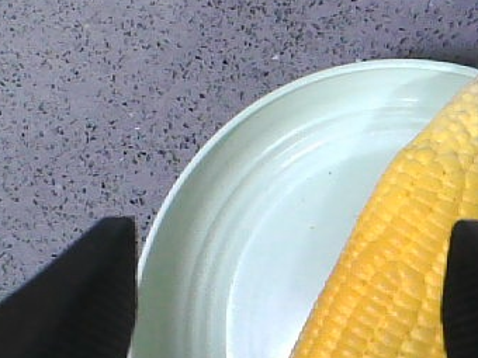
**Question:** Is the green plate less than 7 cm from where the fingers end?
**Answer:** No

